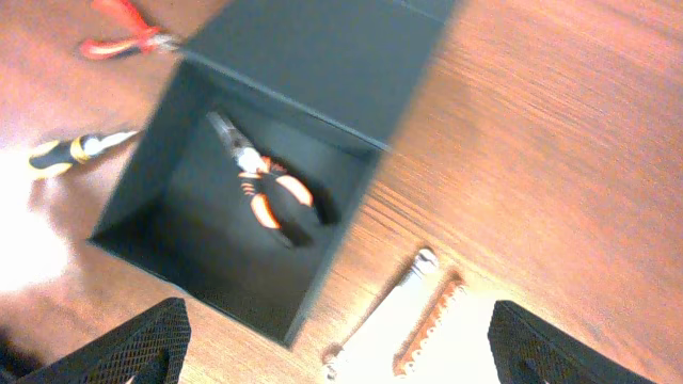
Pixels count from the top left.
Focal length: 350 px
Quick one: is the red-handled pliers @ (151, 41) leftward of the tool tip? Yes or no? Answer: Yes
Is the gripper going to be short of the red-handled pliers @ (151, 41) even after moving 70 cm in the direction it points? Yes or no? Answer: No
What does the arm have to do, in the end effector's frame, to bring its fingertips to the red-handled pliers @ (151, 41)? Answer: Left by 21.1 cm, up by 6.4 cm and forward by 34.3 cm
